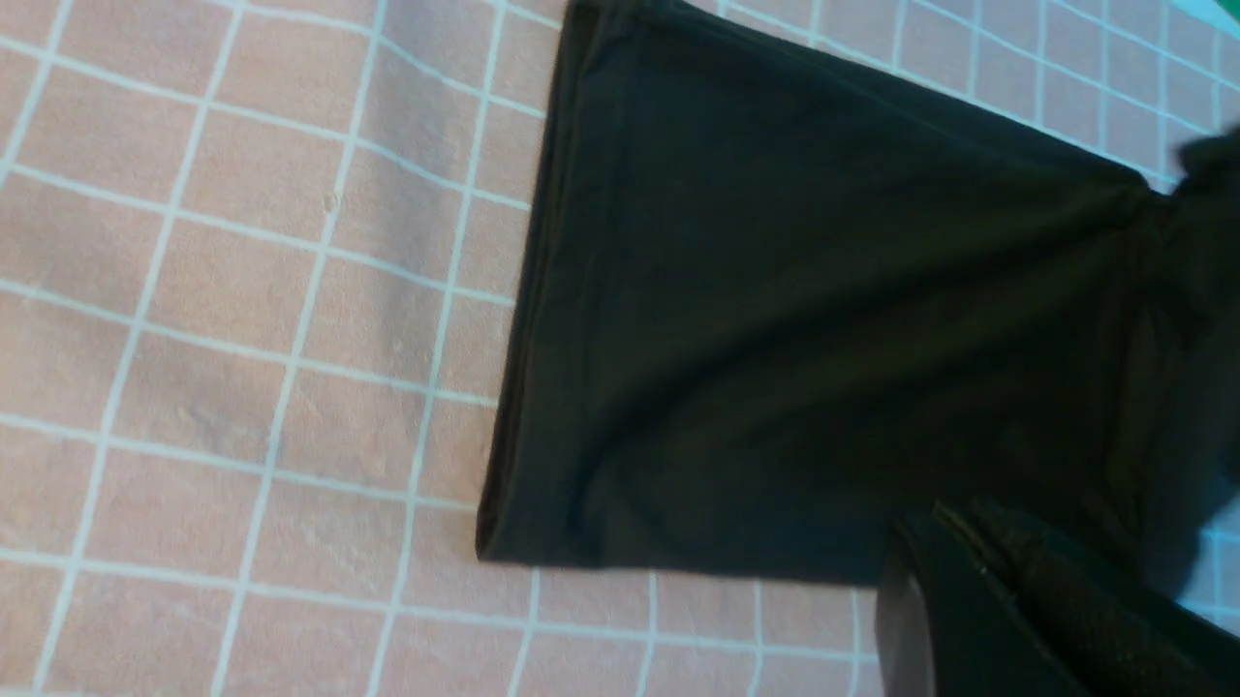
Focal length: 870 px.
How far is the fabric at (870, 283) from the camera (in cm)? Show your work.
Actual span ≈ 23.4 cm
Edge pixels: (848, 582), (886, 74)
Apparent span = √((886 − 848)² + (582 − 74)²) = 509 px
Distance = focal length × actual span / apparent span = 870 × 23.4 / 509 = 40.0 cm
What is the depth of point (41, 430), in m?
0.26
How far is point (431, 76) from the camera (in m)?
0.33
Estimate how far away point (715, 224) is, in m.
0.36
